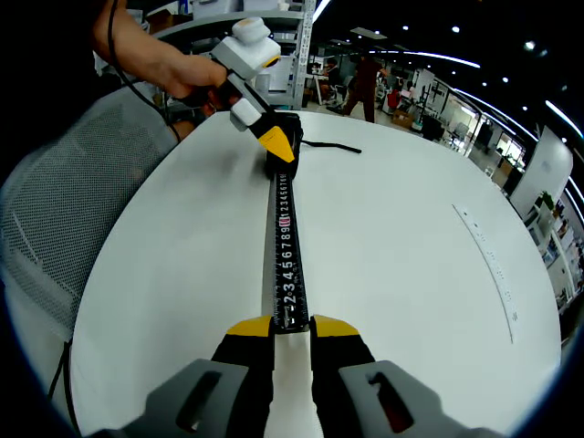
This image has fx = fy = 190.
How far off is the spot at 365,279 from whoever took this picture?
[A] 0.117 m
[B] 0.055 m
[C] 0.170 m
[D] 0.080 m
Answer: [C] 0.170 m
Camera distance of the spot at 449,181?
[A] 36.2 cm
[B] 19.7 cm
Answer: [A] 36.2 cm
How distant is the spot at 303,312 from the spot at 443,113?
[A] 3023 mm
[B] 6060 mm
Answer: [B] 6060 mm
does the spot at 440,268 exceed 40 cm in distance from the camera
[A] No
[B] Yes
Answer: [A] No
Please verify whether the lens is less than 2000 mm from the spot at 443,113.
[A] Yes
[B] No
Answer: [B] No
